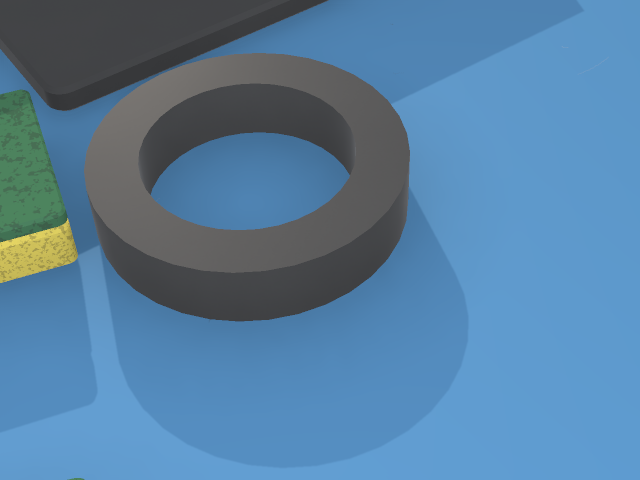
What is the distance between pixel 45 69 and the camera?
447mm

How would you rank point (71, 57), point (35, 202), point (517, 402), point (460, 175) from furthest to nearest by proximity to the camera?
point (71, 57) → point (460, 175) → point (35, 202) → point (517, 402)

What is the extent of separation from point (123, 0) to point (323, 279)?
18.3 cm

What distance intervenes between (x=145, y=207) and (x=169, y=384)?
0.06 m

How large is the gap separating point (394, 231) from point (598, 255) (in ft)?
0.23

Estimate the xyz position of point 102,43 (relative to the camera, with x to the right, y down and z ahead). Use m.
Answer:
(-0.089, -0.080, 0.458)

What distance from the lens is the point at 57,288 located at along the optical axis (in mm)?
382

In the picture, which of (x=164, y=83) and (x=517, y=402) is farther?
(x=164, y=83)

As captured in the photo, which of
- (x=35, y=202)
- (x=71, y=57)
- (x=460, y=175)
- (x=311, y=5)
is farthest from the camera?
(x=311, y=5)

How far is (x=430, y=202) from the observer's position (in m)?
0.41

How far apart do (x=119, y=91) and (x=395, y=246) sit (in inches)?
5.50

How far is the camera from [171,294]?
1.209ft

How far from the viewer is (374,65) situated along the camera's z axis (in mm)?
462

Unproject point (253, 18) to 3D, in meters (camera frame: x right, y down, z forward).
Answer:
(-0.028, -0.093, 0.473)

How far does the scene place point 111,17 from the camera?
0.47m

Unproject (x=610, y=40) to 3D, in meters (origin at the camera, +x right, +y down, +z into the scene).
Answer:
(0.121, -0.083, 0.469)

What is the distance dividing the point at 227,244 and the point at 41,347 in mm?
69

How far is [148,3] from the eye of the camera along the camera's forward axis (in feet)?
1.56

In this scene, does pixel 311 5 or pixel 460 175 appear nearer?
pixel 460 175

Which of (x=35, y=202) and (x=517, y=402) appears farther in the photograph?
(x=35, y=202)

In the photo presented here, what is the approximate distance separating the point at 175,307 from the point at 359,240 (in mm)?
65

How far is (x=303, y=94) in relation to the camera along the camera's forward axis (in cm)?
41.5

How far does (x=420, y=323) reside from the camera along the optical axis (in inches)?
14.46
